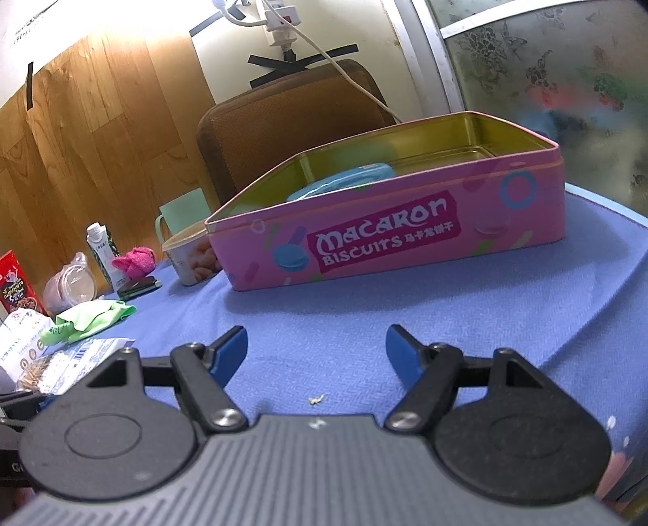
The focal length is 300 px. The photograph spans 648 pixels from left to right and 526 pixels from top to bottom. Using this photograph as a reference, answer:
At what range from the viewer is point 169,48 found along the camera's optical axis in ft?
1.442

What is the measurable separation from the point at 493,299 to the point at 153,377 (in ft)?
0.579

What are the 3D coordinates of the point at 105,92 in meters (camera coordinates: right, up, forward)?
(-0.430, 0.342, 0.437)

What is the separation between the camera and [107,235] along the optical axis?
0.467m

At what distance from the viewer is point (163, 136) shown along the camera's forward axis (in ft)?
1.669

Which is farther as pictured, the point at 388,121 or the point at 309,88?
the point at 388,121

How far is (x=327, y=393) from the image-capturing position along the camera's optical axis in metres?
0.146

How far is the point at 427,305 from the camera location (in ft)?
0.579

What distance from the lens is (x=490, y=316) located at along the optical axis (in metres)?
0.147

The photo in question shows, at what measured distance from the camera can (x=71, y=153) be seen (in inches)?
18.27

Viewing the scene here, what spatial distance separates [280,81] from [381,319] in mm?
509

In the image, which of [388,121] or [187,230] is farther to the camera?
[388,121]

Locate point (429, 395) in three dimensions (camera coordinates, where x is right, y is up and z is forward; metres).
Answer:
(0.028, -0.033, 0.065)

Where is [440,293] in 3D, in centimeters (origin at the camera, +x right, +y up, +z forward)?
(8.1, -2.2, 18.1)

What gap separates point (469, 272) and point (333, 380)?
0.117m

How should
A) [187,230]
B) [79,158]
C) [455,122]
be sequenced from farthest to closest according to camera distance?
[79,158]
[455,122]
[187,230]

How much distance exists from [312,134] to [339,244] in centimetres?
38.7

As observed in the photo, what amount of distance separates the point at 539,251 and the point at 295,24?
1.792 ft

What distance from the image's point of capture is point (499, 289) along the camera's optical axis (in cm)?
16.1

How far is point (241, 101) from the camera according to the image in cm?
50.3

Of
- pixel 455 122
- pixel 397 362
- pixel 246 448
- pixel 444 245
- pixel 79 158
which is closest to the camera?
pixel 246 448

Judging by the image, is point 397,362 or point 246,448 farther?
point 397,362

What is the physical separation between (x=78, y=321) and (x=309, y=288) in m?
0.335
